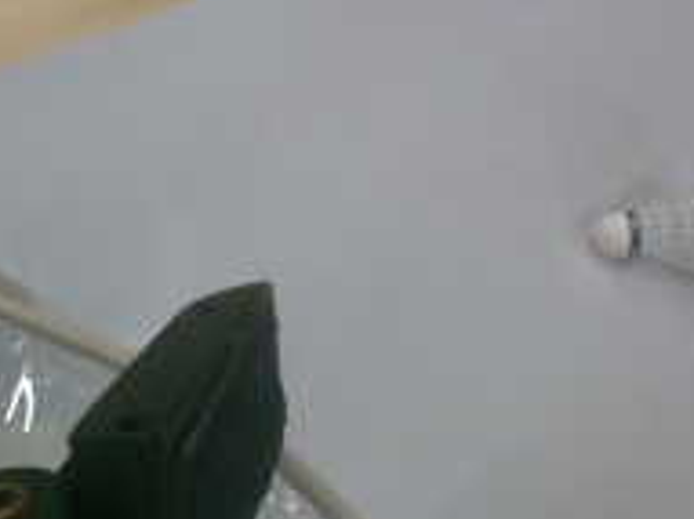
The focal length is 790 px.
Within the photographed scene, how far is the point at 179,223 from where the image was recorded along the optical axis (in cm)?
38.5

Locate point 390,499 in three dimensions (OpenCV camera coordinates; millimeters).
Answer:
(20, 106, 344)

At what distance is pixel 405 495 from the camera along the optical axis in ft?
1.135

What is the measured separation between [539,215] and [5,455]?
28.5 centimetres

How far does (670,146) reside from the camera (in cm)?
48.5

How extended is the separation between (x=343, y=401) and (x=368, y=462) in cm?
3.0

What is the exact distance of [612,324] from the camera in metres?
0.413

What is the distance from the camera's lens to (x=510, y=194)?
43.8 centimetres

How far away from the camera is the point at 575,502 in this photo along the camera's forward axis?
361 mm

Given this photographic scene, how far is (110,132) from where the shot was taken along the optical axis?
39.8 centimetres

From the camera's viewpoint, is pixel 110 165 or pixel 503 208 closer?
pixel 110 165

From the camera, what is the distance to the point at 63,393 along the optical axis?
0.336m

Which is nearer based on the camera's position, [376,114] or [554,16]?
[376,114]

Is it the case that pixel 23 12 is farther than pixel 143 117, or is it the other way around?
pixel 23 12

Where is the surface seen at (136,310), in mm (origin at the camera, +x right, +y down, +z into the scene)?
(-91, 23, 360)

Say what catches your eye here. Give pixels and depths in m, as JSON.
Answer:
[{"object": "shuttlecock", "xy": [674, 234], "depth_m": 0.412}]

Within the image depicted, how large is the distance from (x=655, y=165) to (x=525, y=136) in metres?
0.089

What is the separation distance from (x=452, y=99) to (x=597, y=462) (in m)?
0.221
